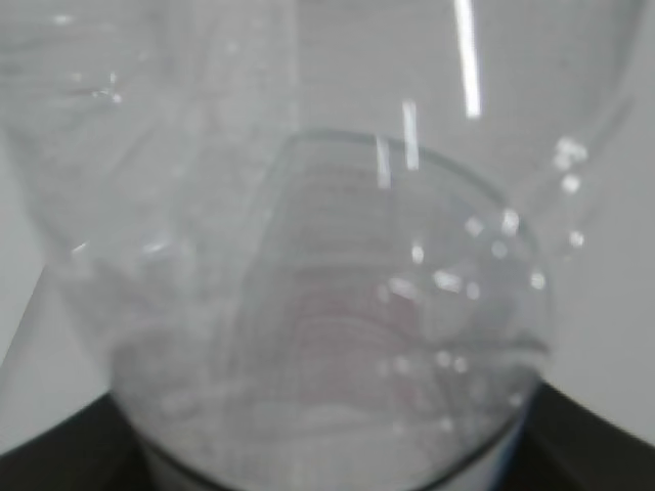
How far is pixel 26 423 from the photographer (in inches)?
16.43

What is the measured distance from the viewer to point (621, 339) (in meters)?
0.337

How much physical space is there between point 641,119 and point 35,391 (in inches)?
21.32

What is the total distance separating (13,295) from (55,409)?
0.341 ft

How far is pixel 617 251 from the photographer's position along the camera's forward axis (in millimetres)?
353

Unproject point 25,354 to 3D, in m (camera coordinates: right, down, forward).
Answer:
(-0.270, 0.113, 0.449)

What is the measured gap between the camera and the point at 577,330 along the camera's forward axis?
34.0cm

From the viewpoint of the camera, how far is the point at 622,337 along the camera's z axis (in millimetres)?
337

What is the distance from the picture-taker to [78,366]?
17.67 inches

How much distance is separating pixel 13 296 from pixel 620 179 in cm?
49.8

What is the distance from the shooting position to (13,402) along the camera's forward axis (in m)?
0.426

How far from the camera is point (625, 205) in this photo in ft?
1.195

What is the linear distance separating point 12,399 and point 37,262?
12.0 cm

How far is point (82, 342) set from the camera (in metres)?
0.461

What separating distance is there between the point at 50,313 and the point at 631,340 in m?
0.483

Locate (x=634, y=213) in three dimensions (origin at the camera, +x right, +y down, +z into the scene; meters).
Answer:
(0.217, -0.010, 0.362)

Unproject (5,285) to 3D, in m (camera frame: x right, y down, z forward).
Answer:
(-0.272, 0.049, 0.424)
